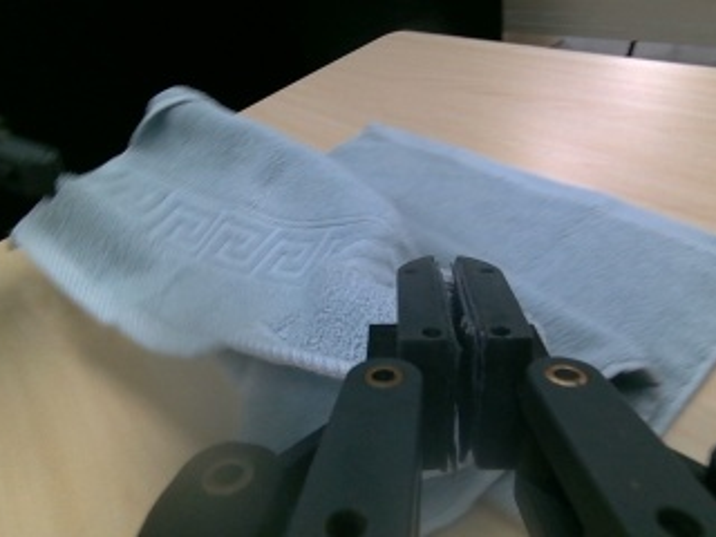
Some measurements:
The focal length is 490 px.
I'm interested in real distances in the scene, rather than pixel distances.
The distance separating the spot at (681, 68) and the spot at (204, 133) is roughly 0.406 m.
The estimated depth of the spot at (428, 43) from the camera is 0.615 m.
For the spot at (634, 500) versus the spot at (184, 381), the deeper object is the spot at (184, 381).
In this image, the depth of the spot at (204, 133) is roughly 0.317 m.
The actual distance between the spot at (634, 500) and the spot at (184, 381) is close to 0.291 m.
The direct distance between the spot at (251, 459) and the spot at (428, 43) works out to 0.647 m.
